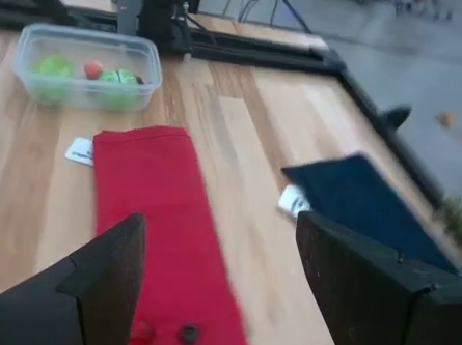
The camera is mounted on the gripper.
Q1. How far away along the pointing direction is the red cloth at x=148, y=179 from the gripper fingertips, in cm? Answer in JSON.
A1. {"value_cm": 24.0}

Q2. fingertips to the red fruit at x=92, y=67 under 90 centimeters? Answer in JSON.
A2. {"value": true}

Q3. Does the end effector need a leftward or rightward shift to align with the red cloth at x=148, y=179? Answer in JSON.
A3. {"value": "left"}

